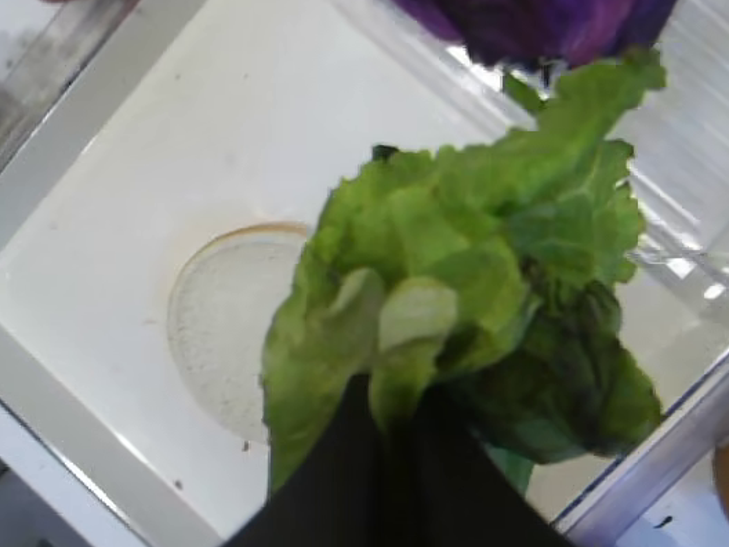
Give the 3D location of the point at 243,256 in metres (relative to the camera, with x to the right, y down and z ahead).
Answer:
(-0.050, -0.007, 0.281)

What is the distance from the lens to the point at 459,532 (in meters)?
0.073

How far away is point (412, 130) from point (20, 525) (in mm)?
516

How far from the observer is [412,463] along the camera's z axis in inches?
3.58

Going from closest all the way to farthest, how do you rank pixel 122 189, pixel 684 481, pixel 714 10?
1. pixel 714 10
2. pixel 684 481
3. pixel 122 189

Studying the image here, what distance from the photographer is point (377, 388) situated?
0.099 metres

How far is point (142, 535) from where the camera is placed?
29.9cm

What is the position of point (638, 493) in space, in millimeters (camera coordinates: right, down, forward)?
(112, 90, 275)

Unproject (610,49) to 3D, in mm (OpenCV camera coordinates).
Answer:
(88, -80, 234)

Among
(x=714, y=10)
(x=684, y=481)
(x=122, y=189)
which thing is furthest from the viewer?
(x=122, y=189)

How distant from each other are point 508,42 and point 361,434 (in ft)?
0.635

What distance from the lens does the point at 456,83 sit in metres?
0.270

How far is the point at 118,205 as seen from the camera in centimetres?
29.8

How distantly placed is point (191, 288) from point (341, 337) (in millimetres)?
196

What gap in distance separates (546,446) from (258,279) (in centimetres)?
18.7

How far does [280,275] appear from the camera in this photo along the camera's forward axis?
0.914ft

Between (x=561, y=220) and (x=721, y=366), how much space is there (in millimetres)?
185

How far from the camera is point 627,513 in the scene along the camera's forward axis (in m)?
0.277

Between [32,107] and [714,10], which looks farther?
[32,107]

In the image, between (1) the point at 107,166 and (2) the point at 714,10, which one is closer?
(2) the point at 714,10

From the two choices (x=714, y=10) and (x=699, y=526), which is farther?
(x=699, y=526)

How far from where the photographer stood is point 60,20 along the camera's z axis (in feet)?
0.966
